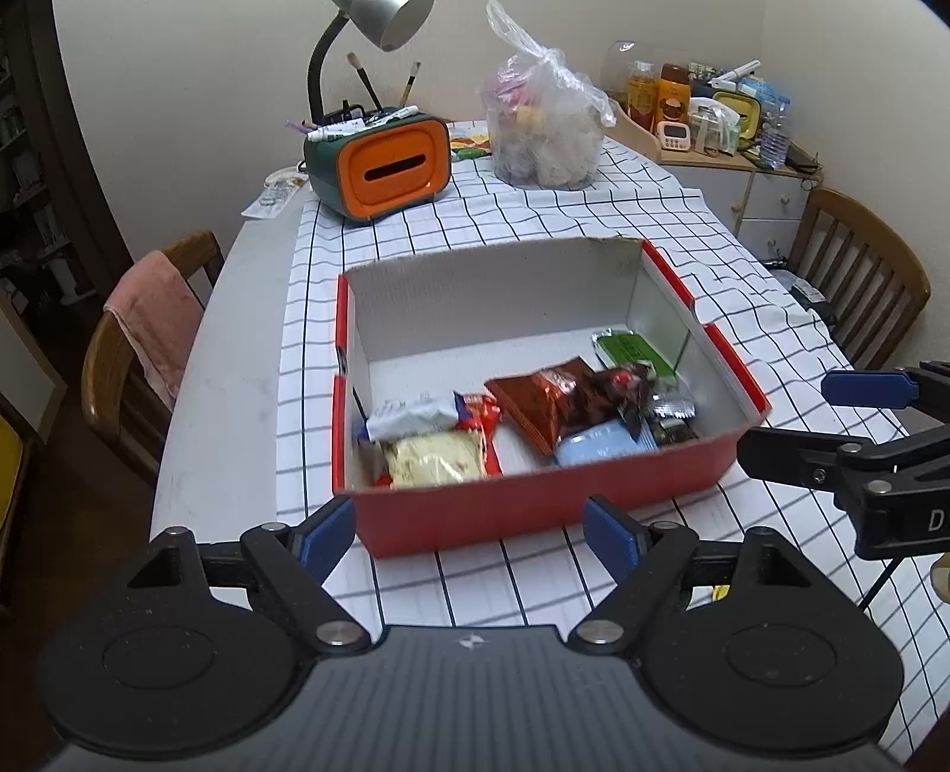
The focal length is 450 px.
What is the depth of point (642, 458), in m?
0.235
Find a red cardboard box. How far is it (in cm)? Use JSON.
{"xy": [453, 320], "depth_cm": 41.5}
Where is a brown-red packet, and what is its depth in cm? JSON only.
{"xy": [552, 403], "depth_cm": 32.8}
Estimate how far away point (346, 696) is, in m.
0.046
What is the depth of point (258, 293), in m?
0.527
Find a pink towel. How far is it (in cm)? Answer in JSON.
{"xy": [156, 309], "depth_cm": 56.8}
